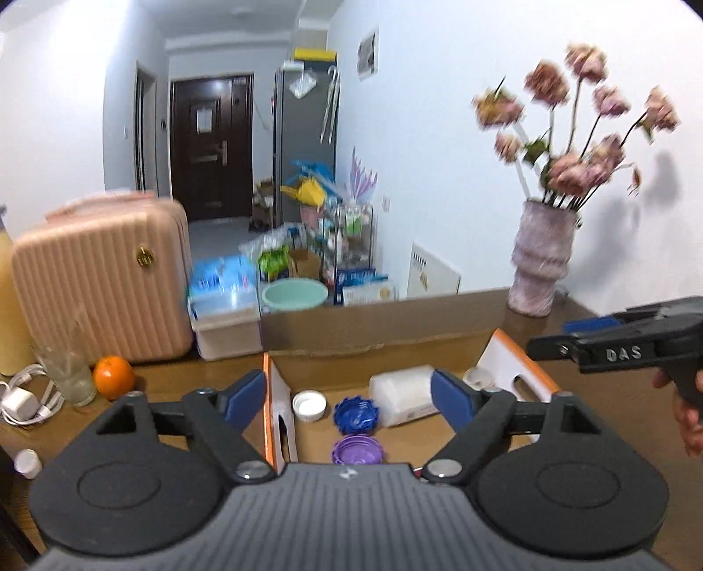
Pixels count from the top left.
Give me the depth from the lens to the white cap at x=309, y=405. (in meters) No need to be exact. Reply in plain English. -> Along the camera's viewing axis, the white cap at x=309, y=405 is 0.38 meters out.
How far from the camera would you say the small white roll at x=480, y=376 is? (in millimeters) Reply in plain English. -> The distance between the lens and the small white roll at x=480, y=376 is 423 millimeters.
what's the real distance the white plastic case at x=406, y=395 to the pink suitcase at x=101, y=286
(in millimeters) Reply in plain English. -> The white plastic case at x=406, y=395 and the pink suitcase at x=101, y=286 sit about 429 millimeters from each other.
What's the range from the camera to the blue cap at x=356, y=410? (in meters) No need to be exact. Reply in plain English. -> The distance between the lens and the blue cap at x=356, y=410 is 0.37 meters.
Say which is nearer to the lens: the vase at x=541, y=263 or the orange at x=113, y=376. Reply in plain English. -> Comparing how far the vase at x=541, y=263 and the orange at x=113, y=376 are from the camera, the nearer is the orange.
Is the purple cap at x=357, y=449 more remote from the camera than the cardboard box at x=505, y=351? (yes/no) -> No.
